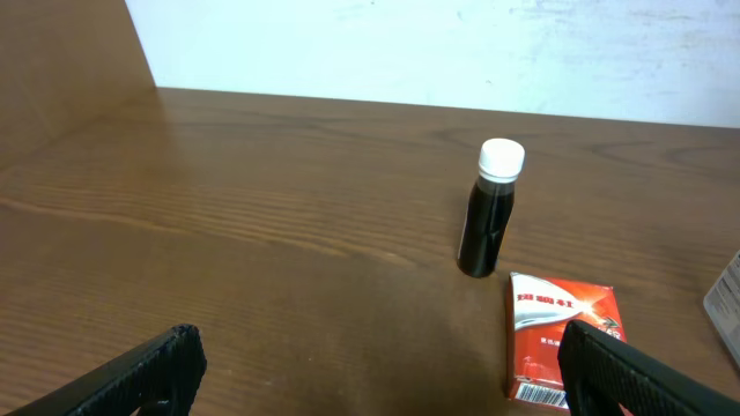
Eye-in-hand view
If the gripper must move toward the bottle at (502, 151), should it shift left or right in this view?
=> right
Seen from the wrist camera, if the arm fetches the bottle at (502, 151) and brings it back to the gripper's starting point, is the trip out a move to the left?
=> no
